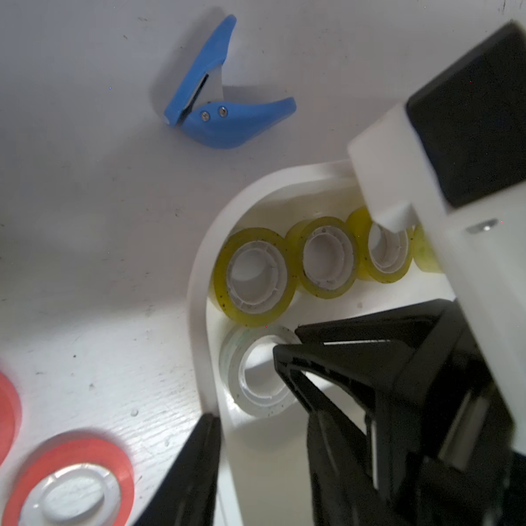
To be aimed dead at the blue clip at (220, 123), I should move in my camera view up.
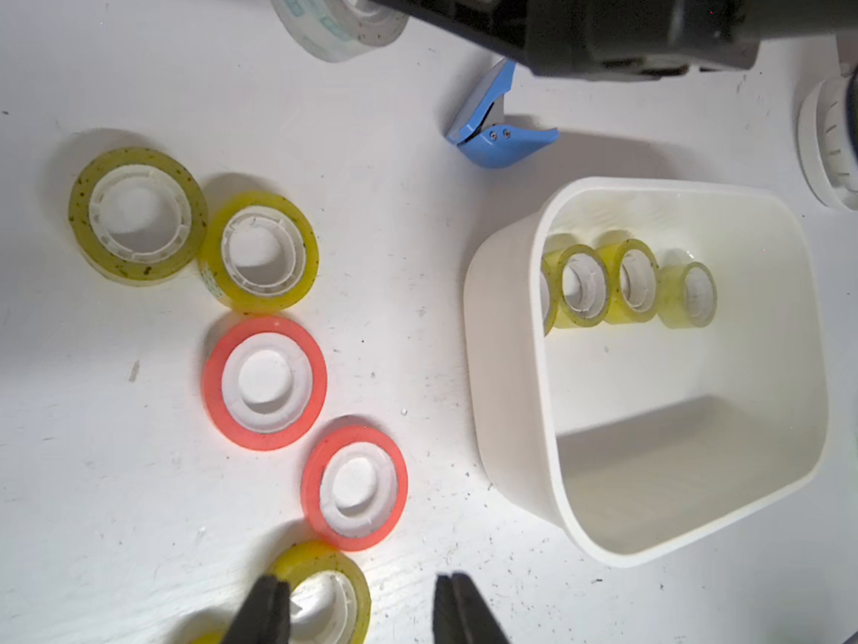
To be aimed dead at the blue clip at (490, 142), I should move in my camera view up.
